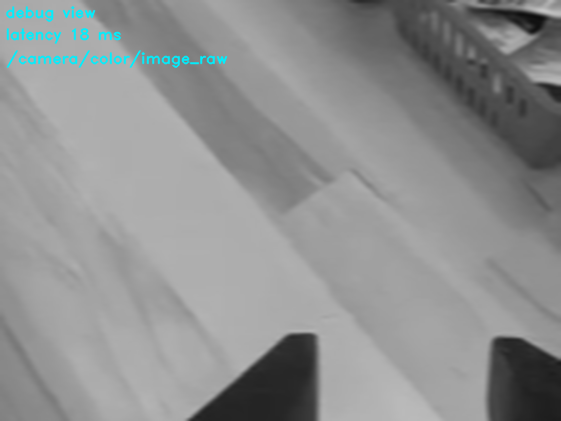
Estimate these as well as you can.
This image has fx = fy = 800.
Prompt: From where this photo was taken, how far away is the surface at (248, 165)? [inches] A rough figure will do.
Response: The camera is 12 inches from the surface at (248, 165).

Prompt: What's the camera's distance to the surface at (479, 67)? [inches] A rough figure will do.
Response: Depth: 11 inches.

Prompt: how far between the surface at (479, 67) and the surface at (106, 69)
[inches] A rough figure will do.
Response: Somewhere around 6 inches.

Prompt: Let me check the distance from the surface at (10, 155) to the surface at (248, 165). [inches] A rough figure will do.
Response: About 4 inches.

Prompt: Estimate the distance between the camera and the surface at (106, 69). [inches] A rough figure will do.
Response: Somewhere near 14 inches.

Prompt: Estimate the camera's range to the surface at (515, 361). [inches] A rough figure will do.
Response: Approximately 4 inches.

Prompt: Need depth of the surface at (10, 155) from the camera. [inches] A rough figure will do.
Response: 13 inches from the camera.

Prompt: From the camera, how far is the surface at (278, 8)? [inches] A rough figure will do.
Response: Maybe 14 inches.

